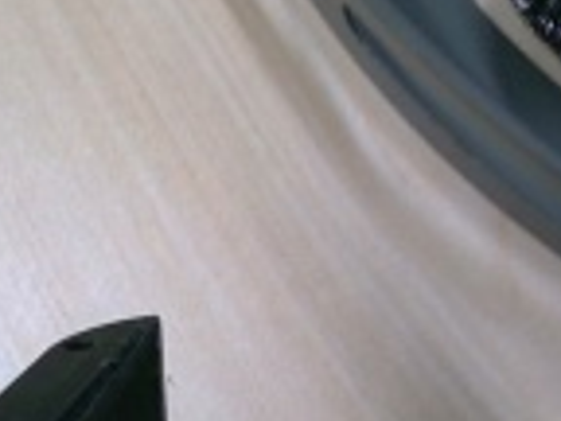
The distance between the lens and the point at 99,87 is nineteen centimetres.
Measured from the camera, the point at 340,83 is eighteen centimetres away.
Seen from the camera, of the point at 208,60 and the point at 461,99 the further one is the point at 208,60.
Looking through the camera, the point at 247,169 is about eighteen centimetres away.
